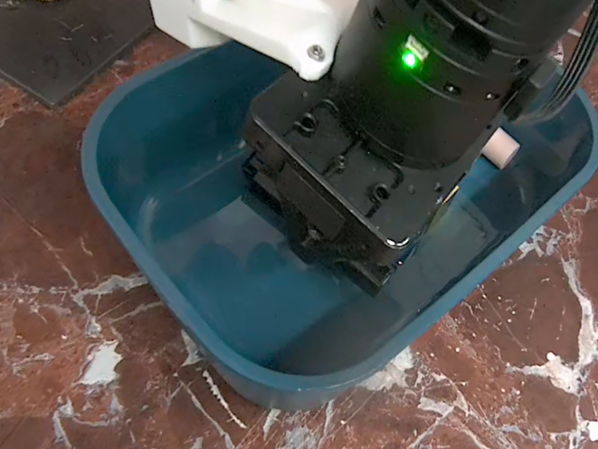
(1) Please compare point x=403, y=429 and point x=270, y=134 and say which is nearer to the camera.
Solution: Point x=270, y=134.
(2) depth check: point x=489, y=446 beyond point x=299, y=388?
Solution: Yes.
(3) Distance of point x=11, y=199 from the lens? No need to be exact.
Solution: 13in.
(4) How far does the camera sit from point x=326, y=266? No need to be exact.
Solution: 13in.
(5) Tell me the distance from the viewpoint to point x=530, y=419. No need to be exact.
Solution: 12in.
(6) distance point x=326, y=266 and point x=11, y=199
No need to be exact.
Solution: 6in.
